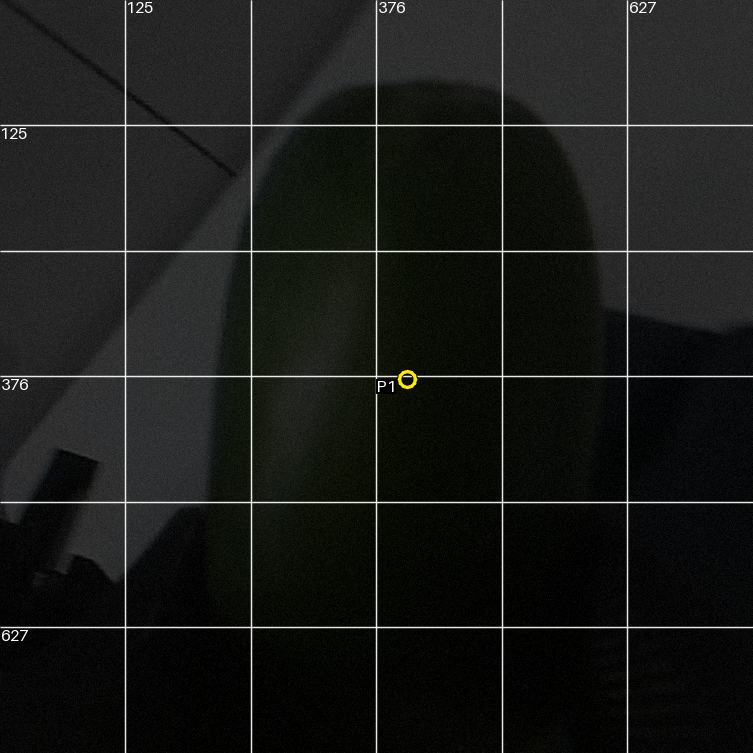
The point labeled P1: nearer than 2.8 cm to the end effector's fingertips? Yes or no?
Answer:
no
